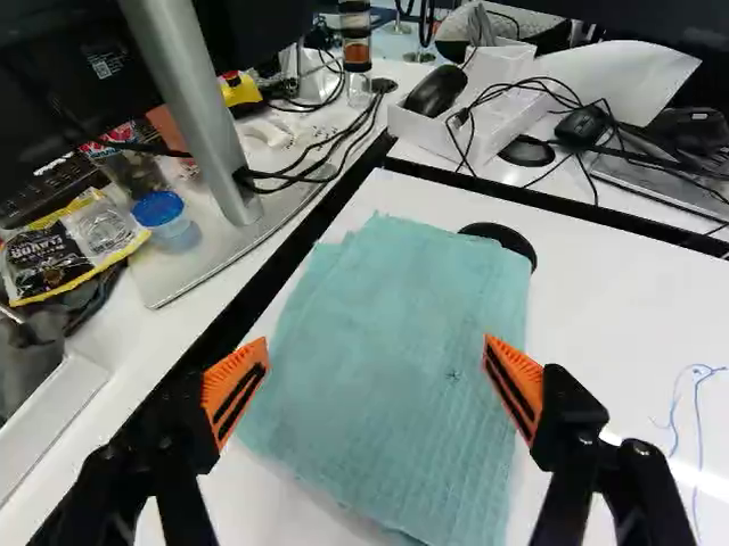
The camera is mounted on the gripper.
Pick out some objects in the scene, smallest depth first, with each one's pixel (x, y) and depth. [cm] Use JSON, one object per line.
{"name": "teal cloth", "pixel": [376, 393], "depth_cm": 19.2}
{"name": "plastic container with blue lid", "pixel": [162, 213], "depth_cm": 34.5}
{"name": "white cardboard box", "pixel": [499, 121], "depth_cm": 36.5}
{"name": "white paper sheet", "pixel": [637, 79], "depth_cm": 37.0}
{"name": "silver monitor stand", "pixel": [231, 220], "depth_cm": 37.1}
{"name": "black computer mouse", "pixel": [439, 91], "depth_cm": 39.6}
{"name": "black cable", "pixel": [535, 83], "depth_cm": 41.3}
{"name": "black cable", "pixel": [337, 91], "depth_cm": 63.9}

